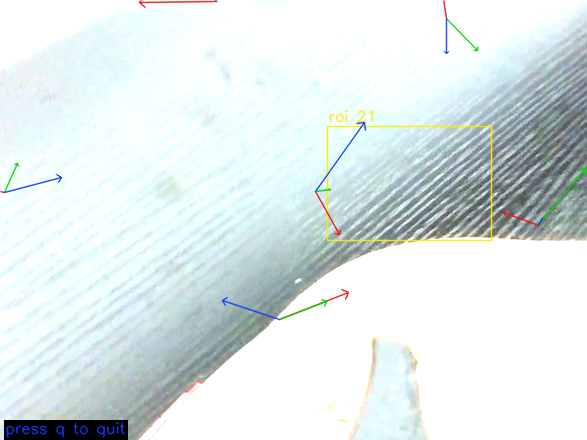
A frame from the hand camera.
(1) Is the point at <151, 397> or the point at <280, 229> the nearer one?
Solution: point at <151, 397>
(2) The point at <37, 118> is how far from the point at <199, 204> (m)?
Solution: 0.080
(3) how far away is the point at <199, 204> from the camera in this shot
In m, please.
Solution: 0.294
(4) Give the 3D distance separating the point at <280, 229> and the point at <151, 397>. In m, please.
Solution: 0.091
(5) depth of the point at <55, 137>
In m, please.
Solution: 0.292
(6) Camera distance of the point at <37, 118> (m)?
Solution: 0.294
